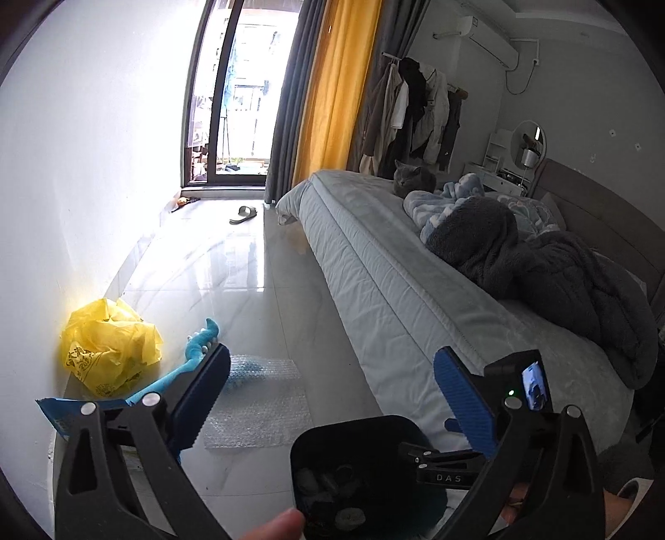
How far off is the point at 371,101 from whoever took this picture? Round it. 152 cm
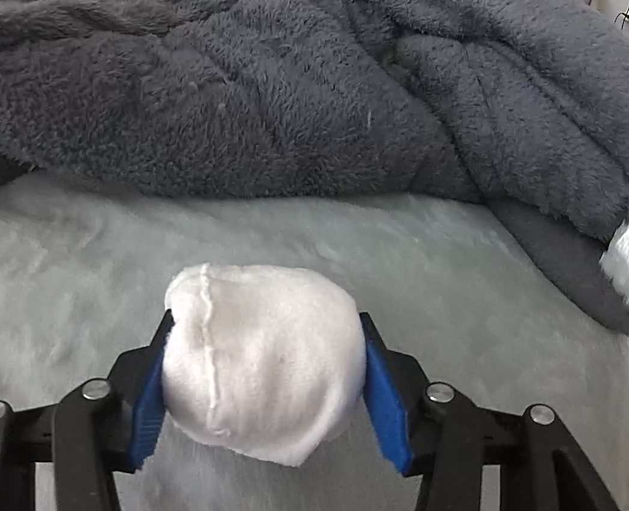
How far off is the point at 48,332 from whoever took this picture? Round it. 12 cm
